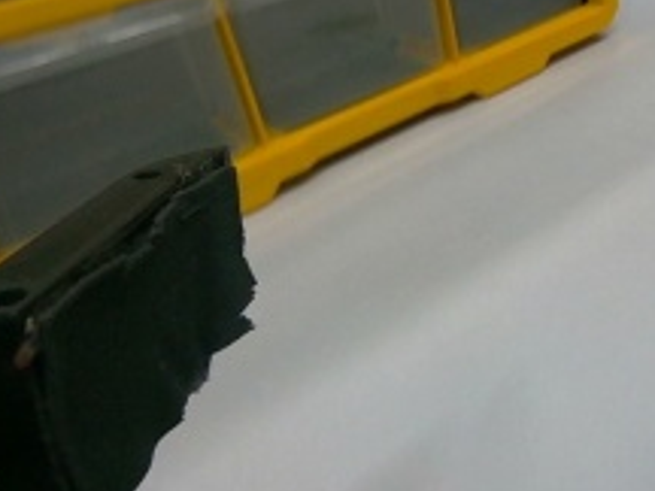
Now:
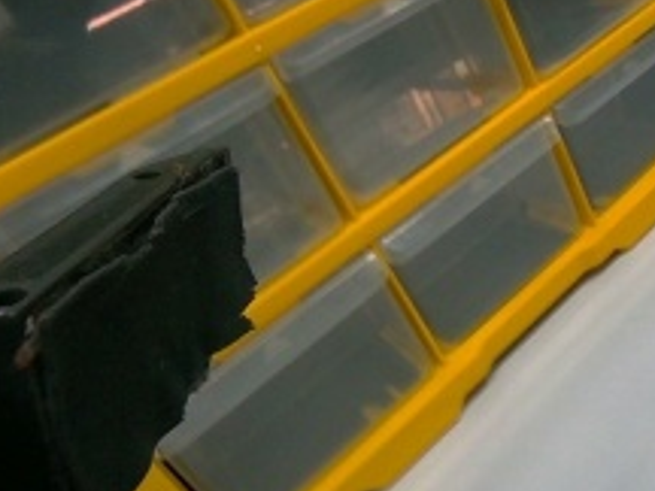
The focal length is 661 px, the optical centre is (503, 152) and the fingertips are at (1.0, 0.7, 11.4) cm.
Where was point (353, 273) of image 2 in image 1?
[181, 1]
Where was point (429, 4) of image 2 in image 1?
out of view
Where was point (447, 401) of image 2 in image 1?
[260, 181]
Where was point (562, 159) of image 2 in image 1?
out of view
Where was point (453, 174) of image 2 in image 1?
out of view
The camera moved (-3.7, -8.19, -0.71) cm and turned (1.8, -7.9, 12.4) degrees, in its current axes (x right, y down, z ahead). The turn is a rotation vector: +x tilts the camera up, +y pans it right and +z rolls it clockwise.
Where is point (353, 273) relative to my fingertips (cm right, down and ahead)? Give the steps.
Match in image 1: (181, 1)
Lens distortion: small
With the camera's turn undone = (181, 1) rotated by (-1.8, 7.9, -12.4) degrees = (267, 89)
Parallax in y = 89 - 273 = -184 px
Pixels from centre = 89 - 152 = -63 px
Depth = (focal length * move down - pixels from centre * move ahead) / parallax = (661 * (-8.19) - (-63) * (-0.71)) / (-184) = (-5413.59 - 44.73) / (-184) = -5458.32 / (-184) = 29.7 cm
Right of the camera = (x - centre x) * depth / focal length = (353 - 503) * 29.7 / 661 = -6.7 cm
Down from the camera = (y - centre y) * depth / focal length = (273 - 152) * 29.7 / 661 = 5.4 cm
Offset = (right, down, depth) - fingertips = (-6.7, 5.4, 29.7) - (1.0, 0.7, 11.4) = (-7.7, 4.7, 18.3) cm
Between the fingers? no
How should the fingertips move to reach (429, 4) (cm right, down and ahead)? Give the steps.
Match in image 1: out of view, so can't triangulate
Estimated depth ~ 30.4 cm
Right of the camera = (x - centre x) * depth / focal length = (429 - 503) * 30.4 / 661 = -3.4 cm
Down from the camera = (y - centre y) * depth / focal length = (4 - 152) * 30.4 / 661 = -6.8 cm
Offset = (right, down, depth) - fingertips = (-3.4, -6.8, 30.4) - (1.0, 0.7, 11.4) = (-4.4, -7.5, 19.0) cm
Between the fingers? no
